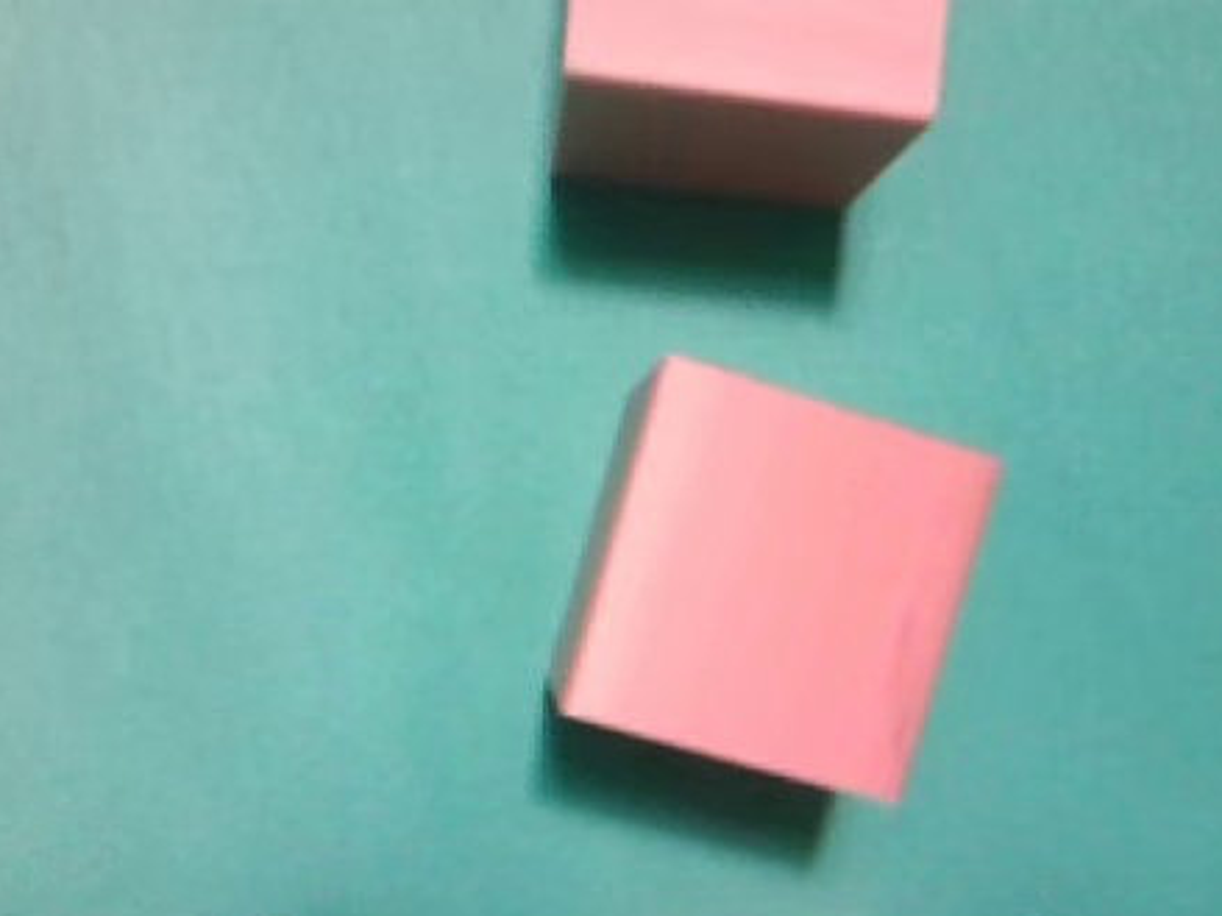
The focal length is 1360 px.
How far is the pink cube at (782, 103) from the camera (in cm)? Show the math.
Physical span: about 3.2 cm
Edges: (563, 103), (939, 103)
Span in pixels = 939 - 563 = 376 px
Depth = focal length * physical span / span in pixels = 1360 * 3.2 / 376 = 11.6 cm
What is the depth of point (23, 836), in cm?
13.5
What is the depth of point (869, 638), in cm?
11.6
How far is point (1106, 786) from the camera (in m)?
0.15
